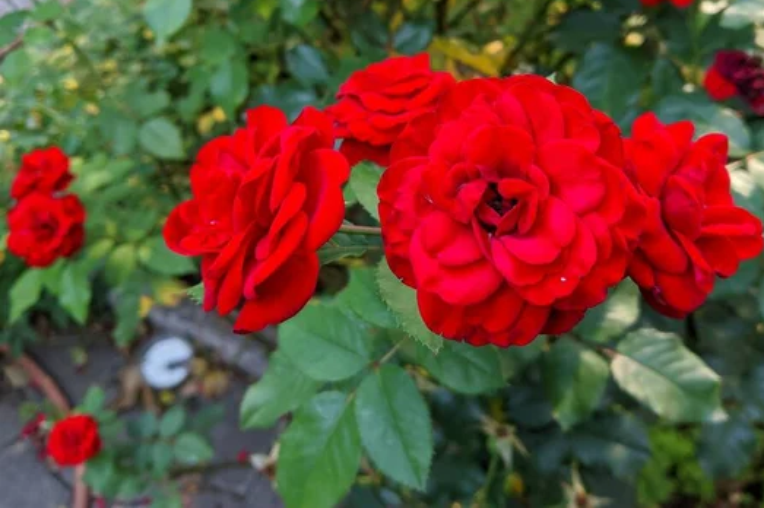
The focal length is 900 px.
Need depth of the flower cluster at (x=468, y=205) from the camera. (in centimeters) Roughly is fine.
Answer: 21 cm.
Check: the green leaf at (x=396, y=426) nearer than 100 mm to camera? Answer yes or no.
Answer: No.
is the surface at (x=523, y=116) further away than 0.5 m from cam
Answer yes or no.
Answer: No.
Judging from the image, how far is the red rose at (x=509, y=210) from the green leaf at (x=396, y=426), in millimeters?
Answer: 110 mm.
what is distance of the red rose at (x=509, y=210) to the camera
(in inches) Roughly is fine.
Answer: 8 in.
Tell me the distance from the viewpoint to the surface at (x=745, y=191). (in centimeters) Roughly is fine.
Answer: 34 cm.
